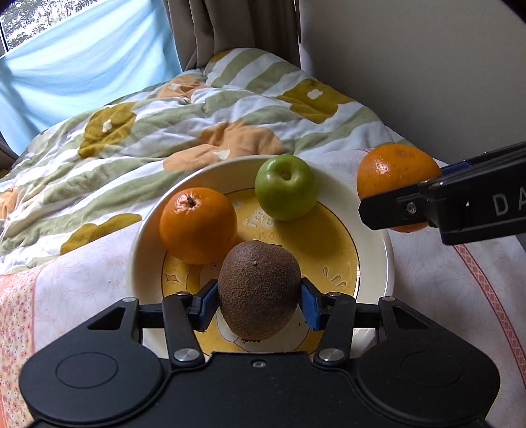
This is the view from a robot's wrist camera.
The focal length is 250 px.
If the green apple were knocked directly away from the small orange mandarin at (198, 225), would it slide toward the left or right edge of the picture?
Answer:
right
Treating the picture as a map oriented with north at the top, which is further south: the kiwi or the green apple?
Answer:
the kiwi
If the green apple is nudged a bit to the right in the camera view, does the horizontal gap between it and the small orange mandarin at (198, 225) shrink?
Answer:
no
